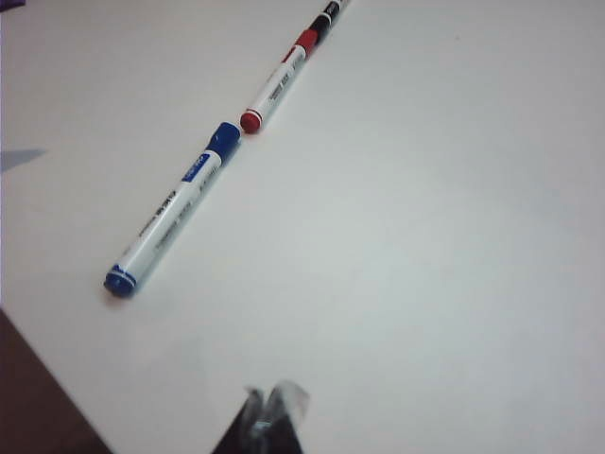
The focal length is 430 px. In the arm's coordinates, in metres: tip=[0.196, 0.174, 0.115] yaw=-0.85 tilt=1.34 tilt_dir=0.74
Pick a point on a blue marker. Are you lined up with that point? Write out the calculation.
Blue marker: pixel (175, 213)
Where the gripper would land if lowered straight down: below the picture
Offset right in the picture ≈ -0.082 m
Offset up in the picture ≈ 0.146 m
Picture right, in the arm's axes = (cos(yaw), sin(yaw)) = (cos(-0.85), sin(-0.85)) = (0.660, -0.751)
Picture up, in the arm's axes = (-sin(yaw), cos(yaw)) = (0.751, 0.660)
Move = offset right · picture right + offset up · picture up = -0.082 · (0.660, -0.751) + 0.146 · (0.751, 0.660) = (0.056, 0.158) m
Target = tip + move = (0.196, 0.174) + (0.056, 0.158) = (0.252, 0.332) m
Length of the move = √(0.056² + 0.158²) = 0.168 m
Lined up (within 0.02 m)? 0.168 ≥ 0.02, so no
